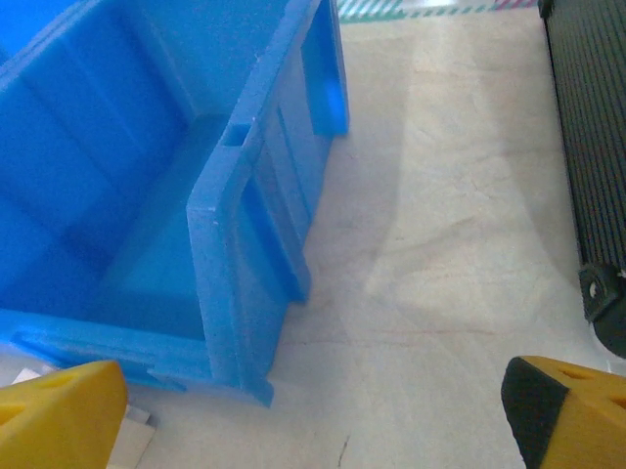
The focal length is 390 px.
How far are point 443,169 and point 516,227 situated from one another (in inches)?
2.31

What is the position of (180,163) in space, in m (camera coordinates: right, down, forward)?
(-0.099, -0.056, 0.295)

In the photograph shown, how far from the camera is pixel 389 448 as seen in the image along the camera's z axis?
0.532 feet

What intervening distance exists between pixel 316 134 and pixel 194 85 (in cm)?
11.8

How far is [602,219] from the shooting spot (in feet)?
0.530

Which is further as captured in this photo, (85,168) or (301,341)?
(85,168)

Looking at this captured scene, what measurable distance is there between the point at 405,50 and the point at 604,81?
0.640ft

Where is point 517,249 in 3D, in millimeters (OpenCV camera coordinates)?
(111, 7, 203)

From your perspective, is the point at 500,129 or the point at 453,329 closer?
the point at 453,329

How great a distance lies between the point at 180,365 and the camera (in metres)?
0.144

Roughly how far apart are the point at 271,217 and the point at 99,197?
0.485 ft

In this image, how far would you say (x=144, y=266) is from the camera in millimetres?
245

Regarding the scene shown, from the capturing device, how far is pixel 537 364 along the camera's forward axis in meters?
0.083

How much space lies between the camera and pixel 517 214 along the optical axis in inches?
8.46

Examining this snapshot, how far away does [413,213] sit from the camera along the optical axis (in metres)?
0.230

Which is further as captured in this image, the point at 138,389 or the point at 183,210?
the point at 183,210

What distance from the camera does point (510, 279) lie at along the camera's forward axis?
0.637ft
